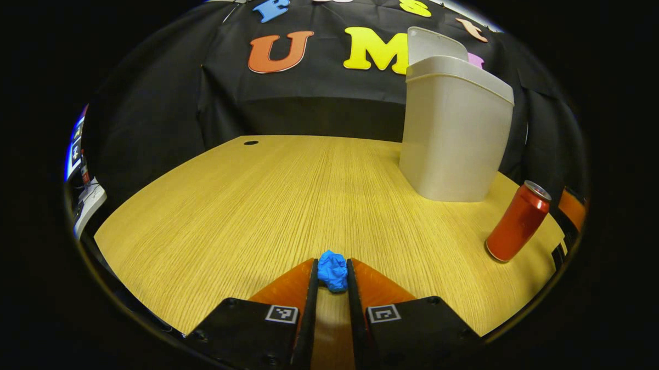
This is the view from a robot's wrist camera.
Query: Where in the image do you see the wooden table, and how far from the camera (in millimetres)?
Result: column 270, row 197, 259 millimetres
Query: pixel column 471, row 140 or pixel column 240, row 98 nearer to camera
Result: Pixel column 471, row 140
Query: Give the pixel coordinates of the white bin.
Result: column 454, row 131
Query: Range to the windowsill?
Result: This photo doesn't show any windowsill.
